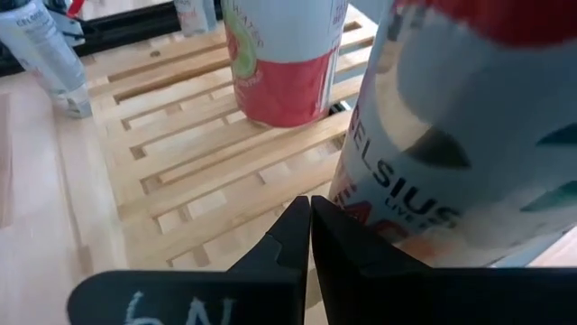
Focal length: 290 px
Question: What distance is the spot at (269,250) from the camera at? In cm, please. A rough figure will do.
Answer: 7 cm

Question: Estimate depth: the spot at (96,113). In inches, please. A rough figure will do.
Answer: 8 in

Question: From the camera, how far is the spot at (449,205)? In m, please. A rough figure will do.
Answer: 0.07 m

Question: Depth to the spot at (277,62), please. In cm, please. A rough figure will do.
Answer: 15 cm

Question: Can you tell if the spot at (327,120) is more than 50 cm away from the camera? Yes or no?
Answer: no

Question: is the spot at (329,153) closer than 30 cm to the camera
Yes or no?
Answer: yes

